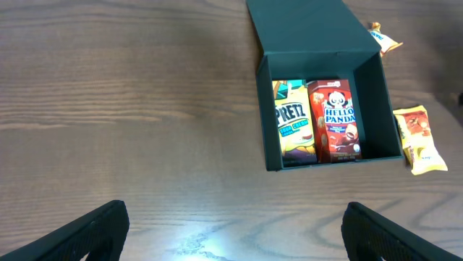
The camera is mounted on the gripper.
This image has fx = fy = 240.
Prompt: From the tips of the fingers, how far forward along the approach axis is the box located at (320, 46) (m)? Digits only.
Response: 0.335

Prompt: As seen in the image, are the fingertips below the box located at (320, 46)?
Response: Yep.

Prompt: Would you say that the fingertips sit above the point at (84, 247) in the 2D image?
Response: Yep.

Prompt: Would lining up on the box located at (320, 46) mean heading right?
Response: Yep.

